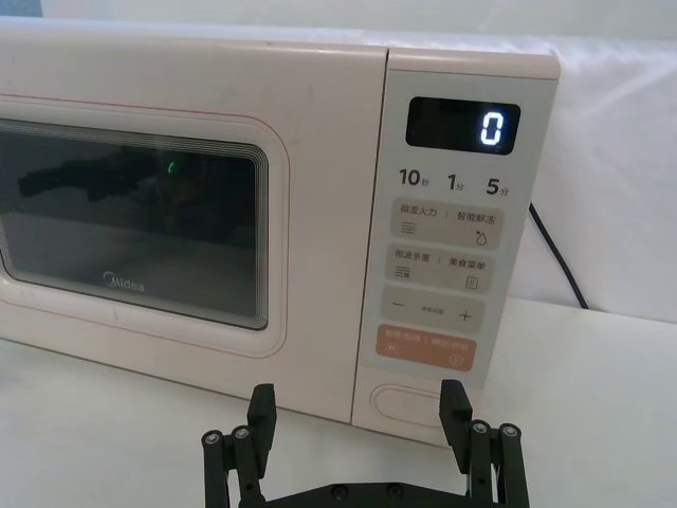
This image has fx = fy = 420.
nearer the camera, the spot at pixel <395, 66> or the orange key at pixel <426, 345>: spot at pixel <395, 66>
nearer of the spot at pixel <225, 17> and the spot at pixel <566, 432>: spot at pixel <566, 432>
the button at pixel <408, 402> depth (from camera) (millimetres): 272
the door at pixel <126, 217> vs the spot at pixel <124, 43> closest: spot at pixel <124, 43>
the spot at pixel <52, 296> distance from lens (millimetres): 324
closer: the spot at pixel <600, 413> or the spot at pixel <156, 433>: spot at pixel <156, 433>
